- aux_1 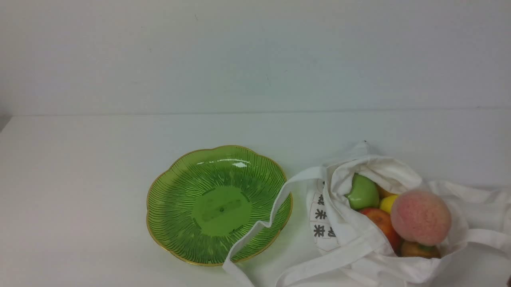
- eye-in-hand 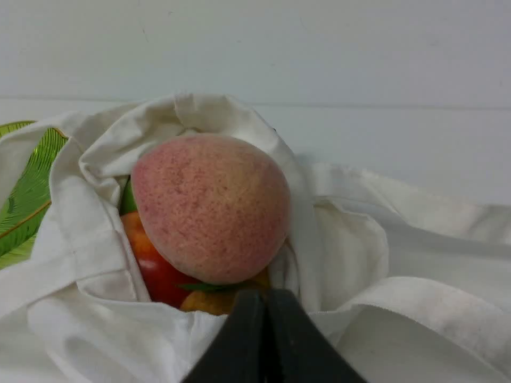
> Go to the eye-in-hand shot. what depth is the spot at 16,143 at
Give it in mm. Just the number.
348
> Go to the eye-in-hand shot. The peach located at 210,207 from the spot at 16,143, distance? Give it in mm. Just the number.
201
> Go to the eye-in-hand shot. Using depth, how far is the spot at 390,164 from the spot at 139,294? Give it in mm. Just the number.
318
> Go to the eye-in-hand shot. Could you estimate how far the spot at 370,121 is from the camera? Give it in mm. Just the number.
576
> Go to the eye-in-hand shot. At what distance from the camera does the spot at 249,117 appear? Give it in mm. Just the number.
322
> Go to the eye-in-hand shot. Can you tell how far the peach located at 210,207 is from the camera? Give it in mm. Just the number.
222
